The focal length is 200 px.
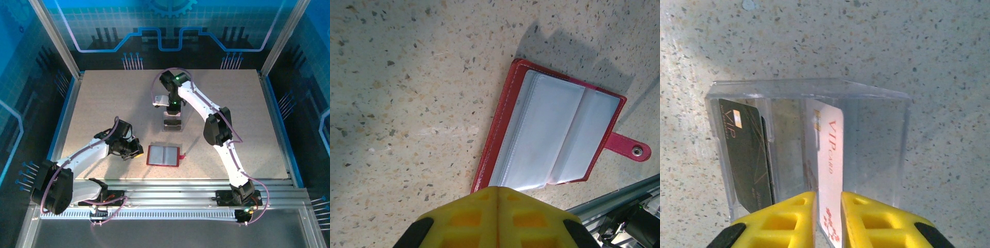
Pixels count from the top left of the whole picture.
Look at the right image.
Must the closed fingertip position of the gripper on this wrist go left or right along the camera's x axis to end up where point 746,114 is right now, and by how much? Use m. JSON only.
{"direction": "left", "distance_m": 0.047}

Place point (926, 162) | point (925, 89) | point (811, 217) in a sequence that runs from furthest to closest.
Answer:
point (926, 162), point (925, 89), point (811, 217)

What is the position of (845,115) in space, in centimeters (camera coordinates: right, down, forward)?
(1.5, -0.8, 15.9)

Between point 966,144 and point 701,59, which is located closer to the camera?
point 701,59

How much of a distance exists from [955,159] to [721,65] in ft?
0.673

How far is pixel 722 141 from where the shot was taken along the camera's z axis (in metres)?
0.155

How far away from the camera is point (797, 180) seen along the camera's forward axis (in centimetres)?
17.0

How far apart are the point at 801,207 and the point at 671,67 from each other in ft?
0.449

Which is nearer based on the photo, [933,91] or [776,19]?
[776,19]

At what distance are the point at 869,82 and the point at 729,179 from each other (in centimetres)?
13.7

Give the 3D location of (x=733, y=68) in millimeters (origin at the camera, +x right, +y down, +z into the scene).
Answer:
(-65, -40, 141)

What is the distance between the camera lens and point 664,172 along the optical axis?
16.2cm

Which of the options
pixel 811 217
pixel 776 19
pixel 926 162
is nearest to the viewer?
pixel 811 217

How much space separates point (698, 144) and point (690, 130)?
0.012 metres

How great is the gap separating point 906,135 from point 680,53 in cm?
17.8

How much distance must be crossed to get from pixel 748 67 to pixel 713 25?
3.4 centimetres

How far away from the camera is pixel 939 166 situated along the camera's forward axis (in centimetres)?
17.9

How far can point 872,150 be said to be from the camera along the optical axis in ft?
0.555

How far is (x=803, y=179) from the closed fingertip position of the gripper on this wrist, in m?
0.081

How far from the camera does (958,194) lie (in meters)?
0.191

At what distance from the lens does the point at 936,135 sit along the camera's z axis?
0.169 meters

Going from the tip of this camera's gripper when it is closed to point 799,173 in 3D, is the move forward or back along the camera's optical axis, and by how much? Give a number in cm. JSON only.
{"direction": "forward", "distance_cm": 7.5}

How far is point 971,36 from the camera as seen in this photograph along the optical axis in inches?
5.72

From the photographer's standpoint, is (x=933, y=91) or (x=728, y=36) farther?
(x=933, y=91)

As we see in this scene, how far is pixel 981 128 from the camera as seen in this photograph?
6.68 inches

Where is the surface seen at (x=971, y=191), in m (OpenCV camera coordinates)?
(0.139, 0.063, 0.190)

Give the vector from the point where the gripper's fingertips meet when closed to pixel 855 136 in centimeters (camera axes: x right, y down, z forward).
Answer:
(2.3, -2.6, 7.1)
